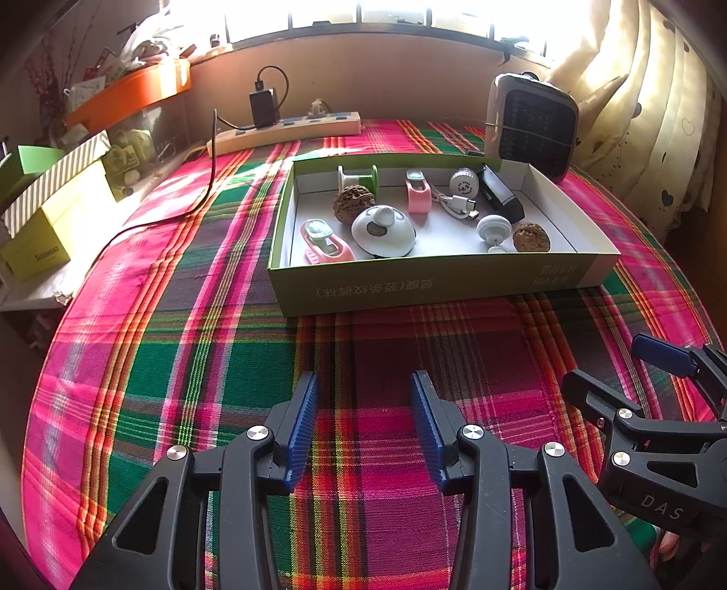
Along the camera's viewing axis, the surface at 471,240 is 19.3 cm out.
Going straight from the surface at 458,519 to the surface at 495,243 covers 17.3 cm.
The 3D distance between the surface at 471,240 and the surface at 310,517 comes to 19.8 cm.
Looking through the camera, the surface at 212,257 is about 19.0 cm away.
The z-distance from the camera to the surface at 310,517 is 8.9 cm.
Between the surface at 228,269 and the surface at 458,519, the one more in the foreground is the surface at 458,519.
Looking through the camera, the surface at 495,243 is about 18.1 cm away.
